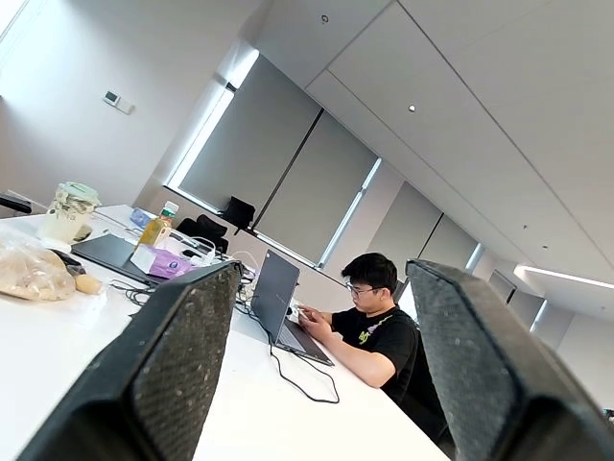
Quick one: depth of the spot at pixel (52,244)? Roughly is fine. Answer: Approximately 66 cm.
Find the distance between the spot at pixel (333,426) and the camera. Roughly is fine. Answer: That's 59 cm.
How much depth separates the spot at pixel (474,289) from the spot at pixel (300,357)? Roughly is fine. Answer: Just about 81 cm.
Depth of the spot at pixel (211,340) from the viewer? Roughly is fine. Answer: Roughly 8 cm from the viewpoint.
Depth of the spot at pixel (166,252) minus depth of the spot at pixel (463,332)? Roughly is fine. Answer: Estimated 76 cm.
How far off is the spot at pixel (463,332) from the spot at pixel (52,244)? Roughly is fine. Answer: Straight line: 87 cm.
